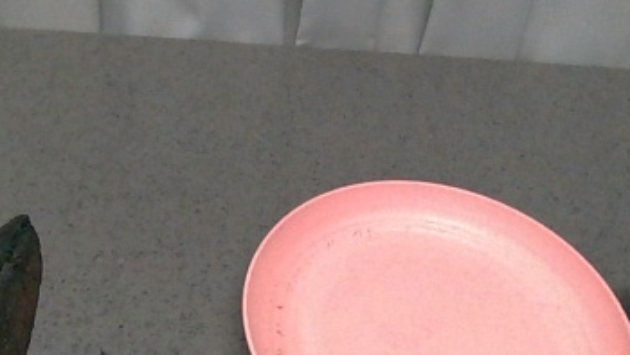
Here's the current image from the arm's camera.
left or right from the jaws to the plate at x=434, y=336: right
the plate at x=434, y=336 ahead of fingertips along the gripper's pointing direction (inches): 8.8
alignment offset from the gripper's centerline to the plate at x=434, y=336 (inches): 3.6 right / 10.3 down
